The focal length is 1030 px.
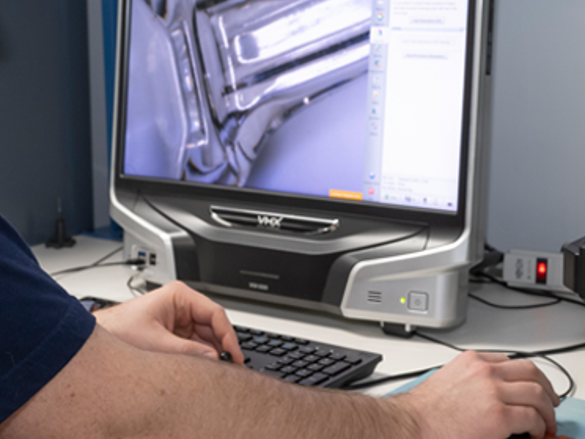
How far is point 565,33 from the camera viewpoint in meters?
1.47

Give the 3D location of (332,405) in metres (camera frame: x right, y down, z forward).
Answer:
(0.03, 0.15, 0.87)

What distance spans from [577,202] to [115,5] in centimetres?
86

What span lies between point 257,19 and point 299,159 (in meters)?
0.20

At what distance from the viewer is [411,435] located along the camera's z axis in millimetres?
898

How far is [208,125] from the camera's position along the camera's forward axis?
144 centimetres

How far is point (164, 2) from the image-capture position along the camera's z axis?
146 centimetres

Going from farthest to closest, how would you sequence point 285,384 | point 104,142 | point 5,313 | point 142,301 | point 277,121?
point 104,142, point 277,121, point 142,301, point 285,384, point 5,313

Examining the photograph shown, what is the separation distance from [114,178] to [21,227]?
0.31 m

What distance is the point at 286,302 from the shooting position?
4.45 ft

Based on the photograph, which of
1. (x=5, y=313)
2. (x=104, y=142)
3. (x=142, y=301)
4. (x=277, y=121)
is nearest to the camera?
(x=5, y=313)

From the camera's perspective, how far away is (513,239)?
1.58 meters

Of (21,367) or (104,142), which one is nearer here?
(21,367)

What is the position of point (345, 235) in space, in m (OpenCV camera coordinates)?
(0.07, 0.02, 1.32)

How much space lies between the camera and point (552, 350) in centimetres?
120

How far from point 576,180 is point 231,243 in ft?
1.71

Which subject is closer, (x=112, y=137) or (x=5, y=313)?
(x=5, y=313)

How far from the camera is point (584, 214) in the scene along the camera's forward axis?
4.93 ft

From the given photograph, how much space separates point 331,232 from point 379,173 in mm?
104

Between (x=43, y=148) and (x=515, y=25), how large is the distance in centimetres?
83

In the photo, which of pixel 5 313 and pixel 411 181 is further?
pixel 411 181

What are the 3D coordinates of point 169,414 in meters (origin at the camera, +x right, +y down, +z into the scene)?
(-0.09, 0.15, 0.81)

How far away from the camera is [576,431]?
38.0 inches
